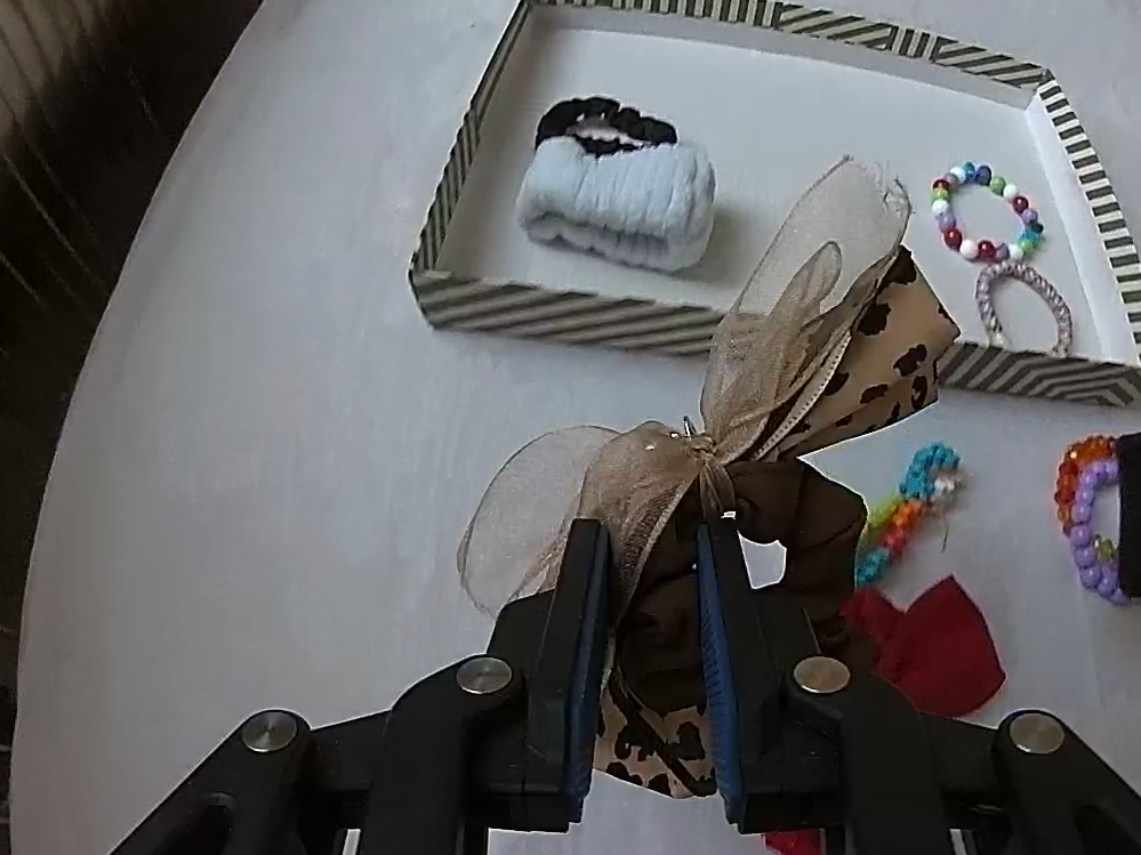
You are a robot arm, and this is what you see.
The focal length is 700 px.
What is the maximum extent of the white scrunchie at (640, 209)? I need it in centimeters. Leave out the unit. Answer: 7.9
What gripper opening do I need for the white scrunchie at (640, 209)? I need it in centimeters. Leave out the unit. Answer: 4.5
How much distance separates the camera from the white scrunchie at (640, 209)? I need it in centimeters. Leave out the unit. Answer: 27.0
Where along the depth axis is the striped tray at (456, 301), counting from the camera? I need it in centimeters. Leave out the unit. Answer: 26.2
